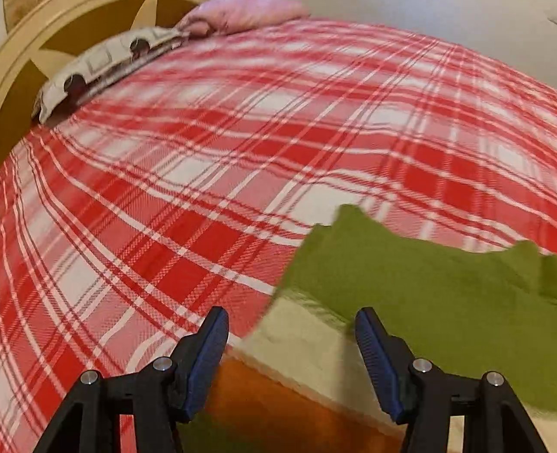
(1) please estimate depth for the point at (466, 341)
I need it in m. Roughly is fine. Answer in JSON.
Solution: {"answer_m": 0.11}
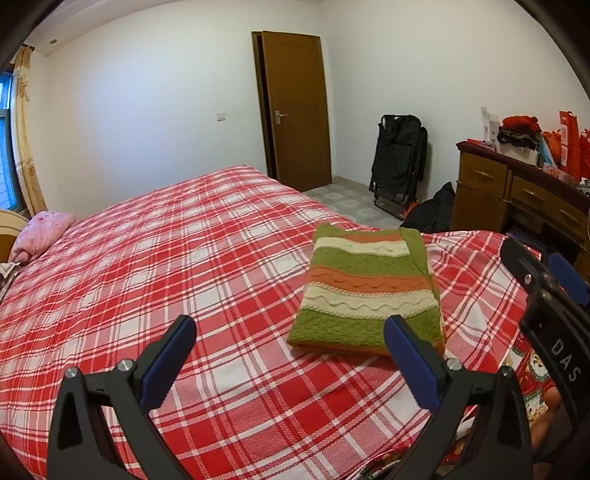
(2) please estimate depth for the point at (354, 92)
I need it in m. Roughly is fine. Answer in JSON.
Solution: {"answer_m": 1.95}
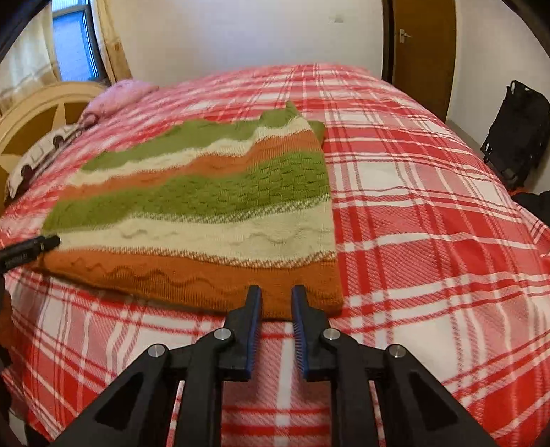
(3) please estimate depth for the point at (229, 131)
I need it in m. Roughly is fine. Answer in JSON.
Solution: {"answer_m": 0.28}
